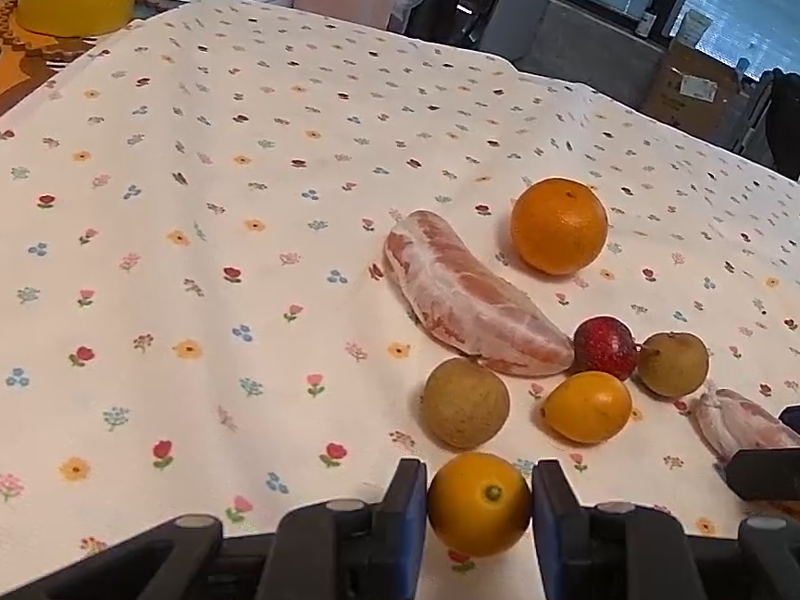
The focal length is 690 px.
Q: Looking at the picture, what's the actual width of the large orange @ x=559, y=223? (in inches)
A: ~1.6 in
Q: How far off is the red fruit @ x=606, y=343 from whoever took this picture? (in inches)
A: ~9.6 in
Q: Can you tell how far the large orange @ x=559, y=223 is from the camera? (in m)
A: ~0.282 m
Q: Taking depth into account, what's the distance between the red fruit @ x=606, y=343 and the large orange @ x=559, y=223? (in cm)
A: ~6.3 cm
